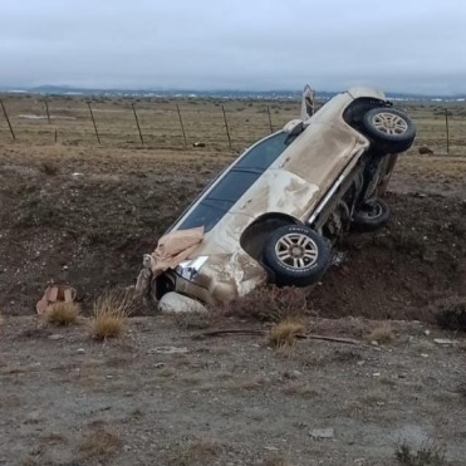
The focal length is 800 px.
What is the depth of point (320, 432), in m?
4.738
